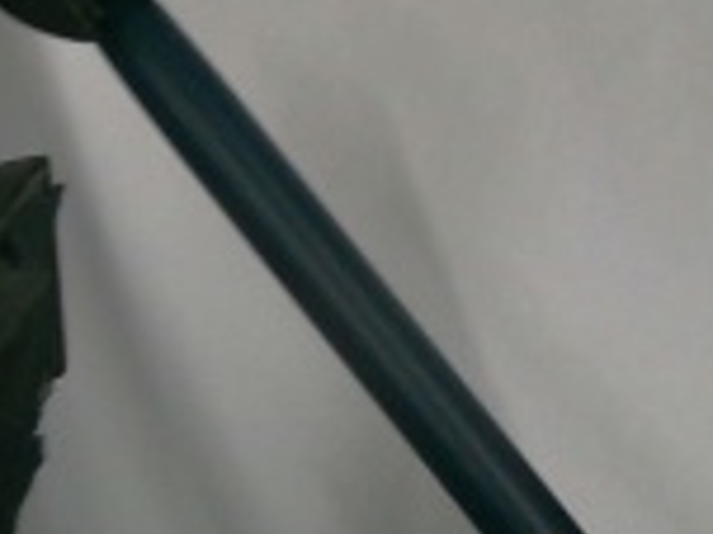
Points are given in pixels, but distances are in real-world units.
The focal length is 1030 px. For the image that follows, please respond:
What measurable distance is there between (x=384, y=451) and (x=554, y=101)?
0.066 metres

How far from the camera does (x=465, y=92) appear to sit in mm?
175

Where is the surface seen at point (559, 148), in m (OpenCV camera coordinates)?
(0.034, -0.020, 0.174)

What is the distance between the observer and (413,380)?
0.297 feet

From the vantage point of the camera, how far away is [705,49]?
18.0 centimetres

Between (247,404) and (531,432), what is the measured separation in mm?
44

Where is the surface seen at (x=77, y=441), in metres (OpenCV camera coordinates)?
(-0.043, 0.026, 0.158)

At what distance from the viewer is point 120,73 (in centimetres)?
9.8

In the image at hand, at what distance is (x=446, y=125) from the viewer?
174 millimetres

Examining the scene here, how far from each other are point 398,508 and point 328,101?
0.067 meters

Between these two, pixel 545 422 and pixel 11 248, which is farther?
pixel 545 422

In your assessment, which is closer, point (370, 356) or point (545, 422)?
point (370, 356)

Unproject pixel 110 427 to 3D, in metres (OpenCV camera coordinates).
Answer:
(-0.038, 0.024, 0.159)

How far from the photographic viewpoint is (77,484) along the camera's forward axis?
15.7 centimetres

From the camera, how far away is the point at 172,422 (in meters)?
0.160

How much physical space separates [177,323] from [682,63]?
0.320 feet

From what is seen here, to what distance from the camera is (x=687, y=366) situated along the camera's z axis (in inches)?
6.56

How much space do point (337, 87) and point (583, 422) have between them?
68 millimetres

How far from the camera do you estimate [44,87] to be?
0.170 metres
